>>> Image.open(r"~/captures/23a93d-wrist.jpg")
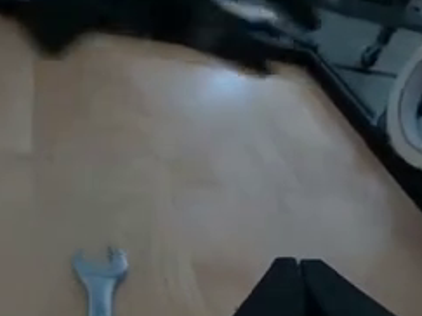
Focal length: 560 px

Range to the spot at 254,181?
42.4 centimeters.
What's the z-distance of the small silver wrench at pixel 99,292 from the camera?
29.1 centimeters.
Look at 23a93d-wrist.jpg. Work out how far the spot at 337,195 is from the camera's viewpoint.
44.1 centimeters.
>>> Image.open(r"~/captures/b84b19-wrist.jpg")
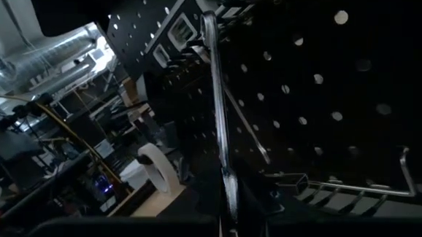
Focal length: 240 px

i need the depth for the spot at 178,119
41.1 centimeters.
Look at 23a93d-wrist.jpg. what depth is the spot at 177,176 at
40.3 centimeters.
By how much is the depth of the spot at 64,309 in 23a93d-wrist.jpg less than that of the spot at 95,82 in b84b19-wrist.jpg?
455.5 centimeters.
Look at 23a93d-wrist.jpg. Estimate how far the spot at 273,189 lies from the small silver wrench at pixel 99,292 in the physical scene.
17.4 centimeters.
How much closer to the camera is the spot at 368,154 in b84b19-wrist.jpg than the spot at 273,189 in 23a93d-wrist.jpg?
24.8 centimeters.
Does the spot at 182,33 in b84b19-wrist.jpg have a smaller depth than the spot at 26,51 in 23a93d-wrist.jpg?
Yes.
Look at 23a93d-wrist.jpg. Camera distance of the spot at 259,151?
46.5 centimeters.
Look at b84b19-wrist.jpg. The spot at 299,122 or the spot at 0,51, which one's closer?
The spot at 299,122.
